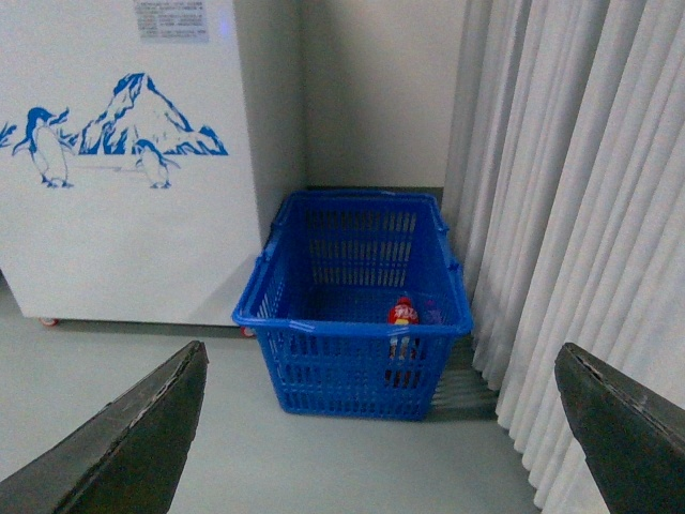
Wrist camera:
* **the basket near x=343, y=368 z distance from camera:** 67.7 cm
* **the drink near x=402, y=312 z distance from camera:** 84.1 cm
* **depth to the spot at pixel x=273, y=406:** 76.8 cm
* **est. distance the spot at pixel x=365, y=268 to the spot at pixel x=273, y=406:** 37.5 cm
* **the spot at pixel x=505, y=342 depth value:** 69.2 cm
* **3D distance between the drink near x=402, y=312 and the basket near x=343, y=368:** 21.4 cm
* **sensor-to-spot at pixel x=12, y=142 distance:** 68.9 cm
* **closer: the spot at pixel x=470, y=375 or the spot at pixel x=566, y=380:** the spot at pixel x=566, y=380
